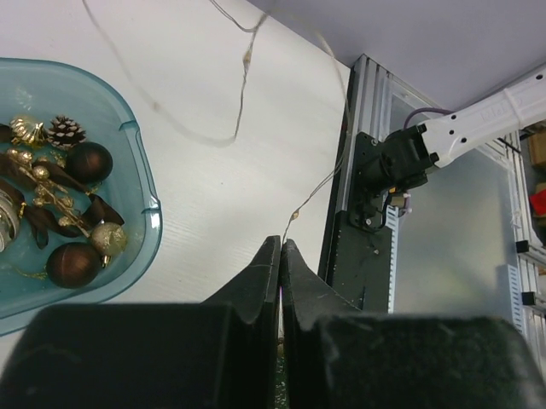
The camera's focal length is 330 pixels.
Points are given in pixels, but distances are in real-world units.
Query: need distance point (159, 106) to point (359, 259)
Result: Somewhere around 391 mm.
Query: What is the distance between the camera and point (411, 25)?
Result: About 668 mm from the camera.
Query: the depth at point (435, 157)?
Result: About 472 mm from the camera.
Query: Does point (159, 106) appear closer to the camera than point (359, 259) in this picture? Yes or no?
Result: Yes.
Query: For this image, determine the depth of point (104, 145).
Result: The camera is 387 mm from point (104, 145).
Query: How do point (458, 73) and point (234, 250) compare, which is closer to the camera?
Result: point (234, 250)
